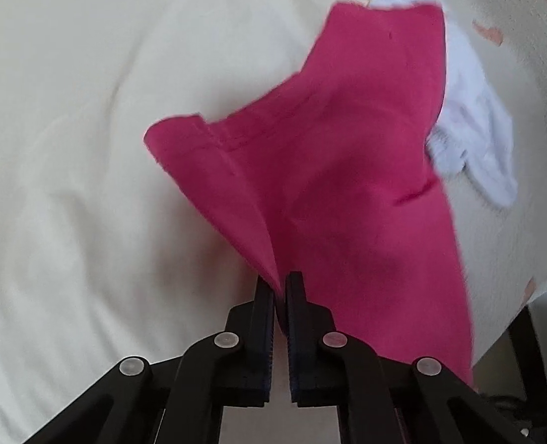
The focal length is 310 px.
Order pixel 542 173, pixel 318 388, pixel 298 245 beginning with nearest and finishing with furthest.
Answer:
pixel 318 388
pixel 298 245
pixel 542 173

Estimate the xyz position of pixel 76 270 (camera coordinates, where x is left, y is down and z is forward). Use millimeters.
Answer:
(118, 32, 154)

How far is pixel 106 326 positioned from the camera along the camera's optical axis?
0.498 feet

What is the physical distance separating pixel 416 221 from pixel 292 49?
148 mm

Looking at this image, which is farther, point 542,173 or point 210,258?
point 542,173

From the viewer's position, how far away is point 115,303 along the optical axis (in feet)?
0.511

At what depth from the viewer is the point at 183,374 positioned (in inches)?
2.63

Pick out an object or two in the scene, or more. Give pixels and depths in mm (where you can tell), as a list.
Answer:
- pink garment (351, 168): 164 mm
- cream cloth (59, 118)
- crumpled white garment (471, 108)

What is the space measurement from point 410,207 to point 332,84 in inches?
3.71

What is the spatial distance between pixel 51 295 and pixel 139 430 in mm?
139

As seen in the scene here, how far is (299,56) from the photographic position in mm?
197

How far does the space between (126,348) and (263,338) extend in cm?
11.6

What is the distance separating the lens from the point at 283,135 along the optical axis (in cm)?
17.8

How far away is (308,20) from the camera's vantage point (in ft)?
0.669

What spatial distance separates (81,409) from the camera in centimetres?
5.1

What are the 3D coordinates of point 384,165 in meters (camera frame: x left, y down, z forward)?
(-0.064, -0.032, 0.165)

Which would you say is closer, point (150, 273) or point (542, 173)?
point (150, 273)

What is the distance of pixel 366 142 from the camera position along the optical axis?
166 millimetres
